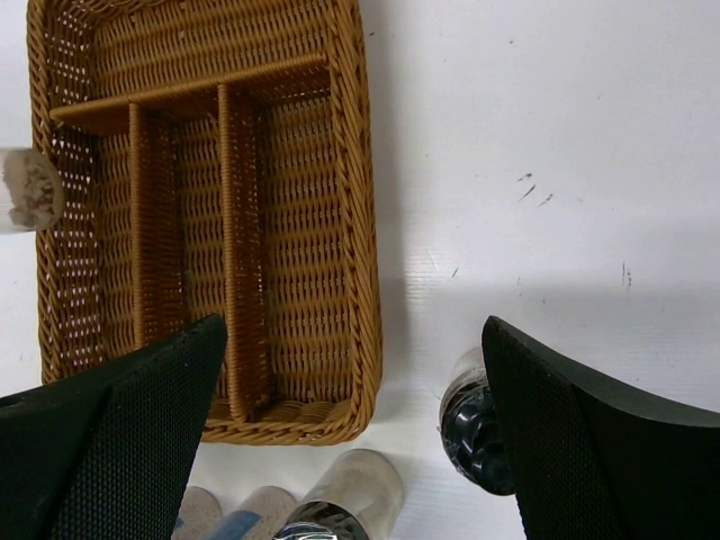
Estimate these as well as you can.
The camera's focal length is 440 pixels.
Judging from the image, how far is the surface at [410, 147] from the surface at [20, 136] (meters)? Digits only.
0.421
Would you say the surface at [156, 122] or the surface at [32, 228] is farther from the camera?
surface at [156, 122]
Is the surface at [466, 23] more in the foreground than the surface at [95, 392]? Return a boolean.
False
